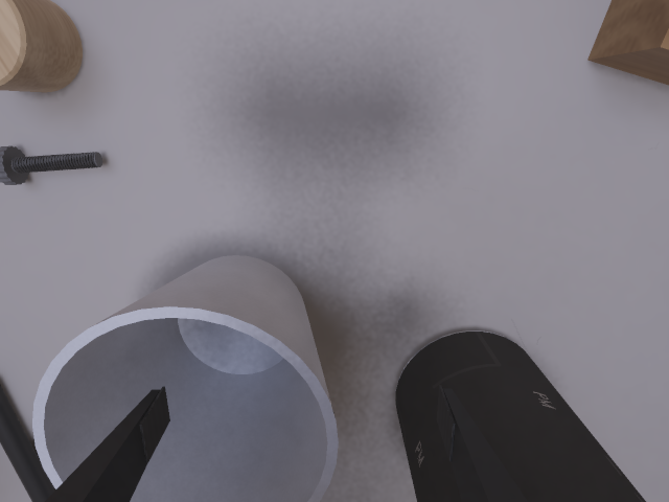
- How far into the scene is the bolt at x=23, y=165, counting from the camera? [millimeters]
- 168 millimeters
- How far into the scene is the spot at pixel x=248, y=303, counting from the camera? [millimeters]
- 128 millimeters
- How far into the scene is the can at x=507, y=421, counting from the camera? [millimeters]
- 142 millimeters
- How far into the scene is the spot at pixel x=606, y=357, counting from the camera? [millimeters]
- 208 millimeters
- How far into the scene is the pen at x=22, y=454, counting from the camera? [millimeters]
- 210 millimeters
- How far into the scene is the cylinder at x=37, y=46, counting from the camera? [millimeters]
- 139 millimeters
